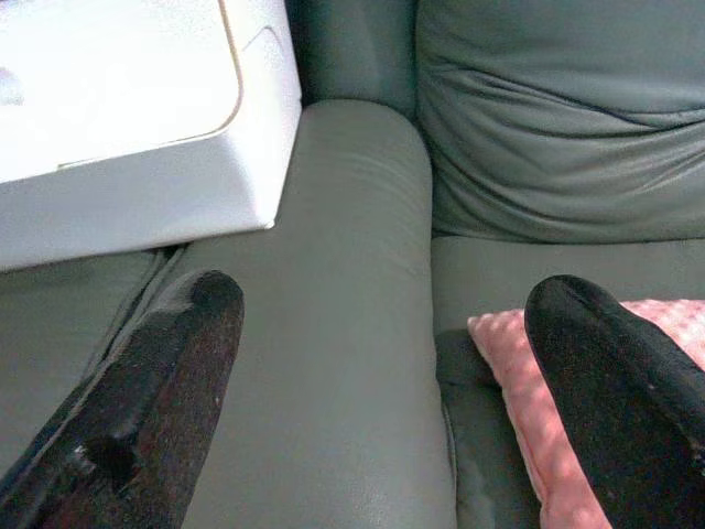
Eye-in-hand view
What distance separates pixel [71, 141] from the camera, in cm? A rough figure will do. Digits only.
25
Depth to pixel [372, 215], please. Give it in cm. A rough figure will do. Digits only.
43
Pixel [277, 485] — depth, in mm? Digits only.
237
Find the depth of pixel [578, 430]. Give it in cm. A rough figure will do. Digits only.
8
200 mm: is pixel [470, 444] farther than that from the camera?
yes
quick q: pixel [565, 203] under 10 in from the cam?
no
